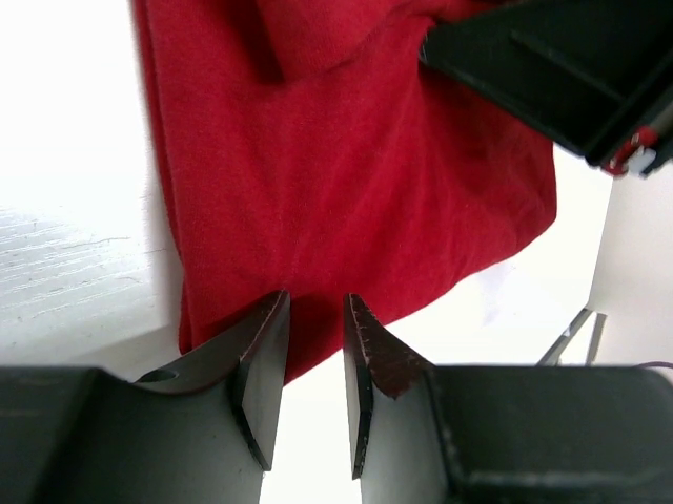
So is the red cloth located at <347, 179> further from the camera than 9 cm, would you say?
yep
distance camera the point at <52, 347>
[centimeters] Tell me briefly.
The camera is separated from the point at <52, 347> by 10.1 cm.
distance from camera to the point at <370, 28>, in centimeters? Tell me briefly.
The estimated depth of the point at <370, 28> from the camera is 13.5 cm.
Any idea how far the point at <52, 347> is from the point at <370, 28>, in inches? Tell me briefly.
Going straight from the point at <52, 347> to the point at <370, 28> covers 5.2 in.
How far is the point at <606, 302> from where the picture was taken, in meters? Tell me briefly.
The point at <606, 302> sits 0.672 m from the camera.
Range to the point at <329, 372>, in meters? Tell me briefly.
From where the picture was taken, the point at <329, 372> is about 0.188 m away.
